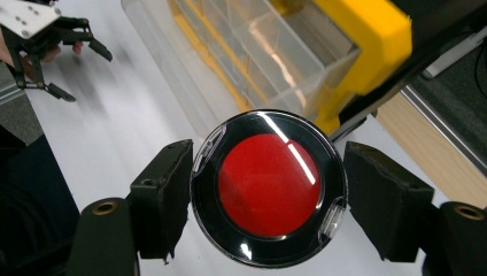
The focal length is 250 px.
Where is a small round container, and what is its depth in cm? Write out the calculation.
Pixel: (269, 178)
Opposite edges: (191, 189), (346, 189)
Apparent size = 346 − 191 = 155 px
Actual size ≈ 5.1 cm
Depth = focal length × actual size / apparent size = 250 × 5.1 / 155 = 8.2 cm
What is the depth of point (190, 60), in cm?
48.6
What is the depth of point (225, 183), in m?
0.082
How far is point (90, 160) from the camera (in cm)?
42.4
